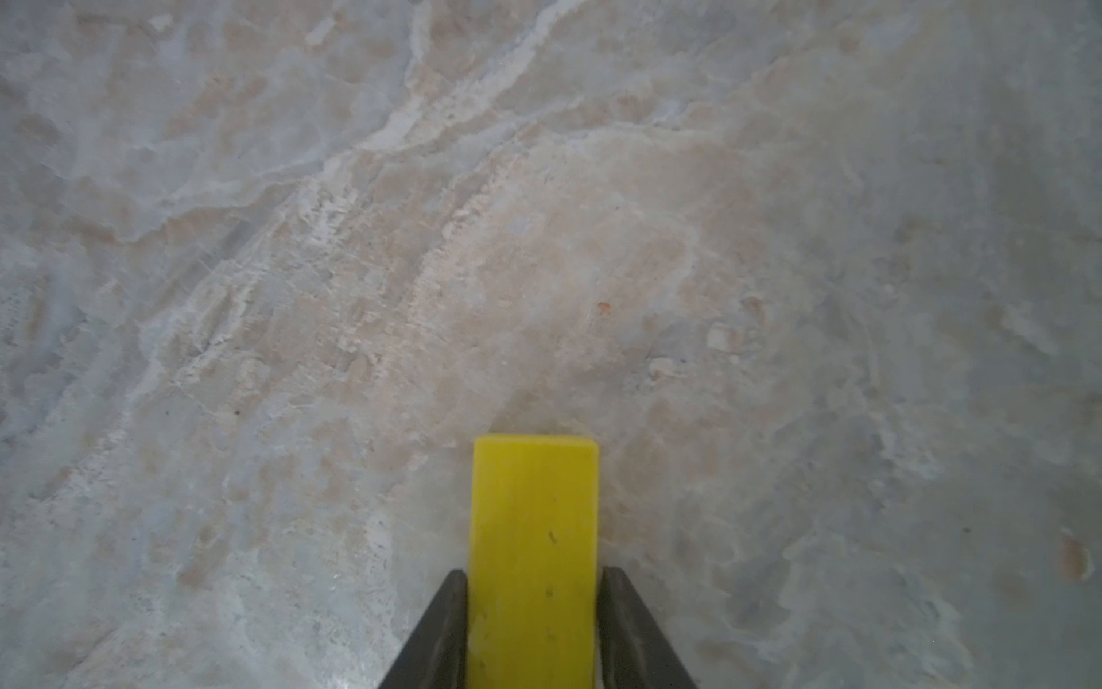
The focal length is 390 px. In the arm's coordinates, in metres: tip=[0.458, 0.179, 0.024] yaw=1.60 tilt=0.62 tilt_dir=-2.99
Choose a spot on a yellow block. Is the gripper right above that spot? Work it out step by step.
Yellow block: pixel (535, 507)
Going straight down, the gripper lands at: (536, 585)
Error right in the picture ≈ 0.001 m
Error up in the picture ≈ 0.019 m
Picture right, in the arm's axes = (cos(yaw), sin(yaw)) = (cos(1.60), sin(1.60)) = (-0.029, 1.000)
Picture up, in the arm's axes = (-sin(yaw), cos(yaw)) = (-1.000, -0.029)
Move = error right · picture right + error up · picture up = 0.001 · (-0.029, 1.000) + 0.019 · (-1.000, -0.029) = (-0.019, 0.000) m
Target = tip + move = (0.458, 0.179) + (-0.019, 0.000) = (0.439, 0.179) m
Distance to move = √((-0.019)² + 0.000²) = 0.019 m
Lined up (within 0.02 m)? 0.019 < 0.02, so yes
